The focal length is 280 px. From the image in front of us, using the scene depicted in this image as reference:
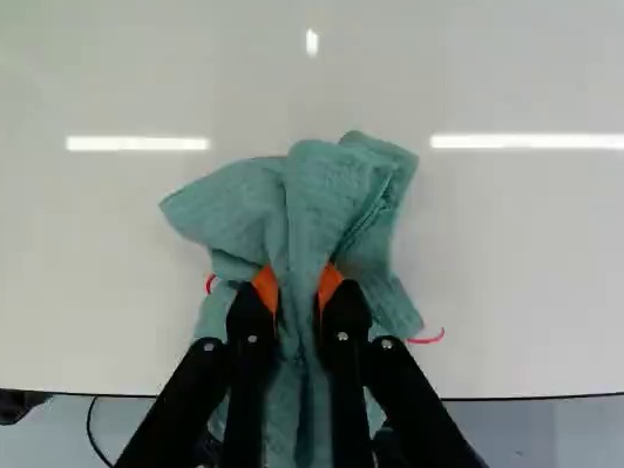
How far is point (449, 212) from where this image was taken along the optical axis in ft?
0.668

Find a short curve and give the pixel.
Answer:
(208,284)

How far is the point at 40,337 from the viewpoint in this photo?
0.655ft

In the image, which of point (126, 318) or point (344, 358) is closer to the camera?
point (344, 358)

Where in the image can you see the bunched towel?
[329, 197]

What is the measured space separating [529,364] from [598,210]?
0.392ft

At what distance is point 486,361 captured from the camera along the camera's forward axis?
0.199m

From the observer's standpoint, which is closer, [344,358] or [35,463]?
[344,358]

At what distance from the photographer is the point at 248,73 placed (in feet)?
0.704

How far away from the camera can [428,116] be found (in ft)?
0.701

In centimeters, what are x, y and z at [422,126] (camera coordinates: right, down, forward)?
(8.3, -8.2, 21.3)

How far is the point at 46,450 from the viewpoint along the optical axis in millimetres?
928

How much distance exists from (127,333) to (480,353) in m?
0.250

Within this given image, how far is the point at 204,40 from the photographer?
0.216 m

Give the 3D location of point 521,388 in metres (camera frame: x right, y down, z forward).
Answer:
(0.142, 0.105, 0.198)

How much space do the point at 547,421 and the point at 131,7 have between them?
1.378 metres

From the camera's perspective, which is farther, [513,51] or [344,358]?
[513,51]

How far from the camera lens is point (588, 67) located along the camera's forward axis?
22.0cm

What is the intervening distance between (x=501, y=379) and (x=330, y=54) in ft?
0.883

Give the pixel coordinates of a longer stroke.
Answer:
(424, 341)
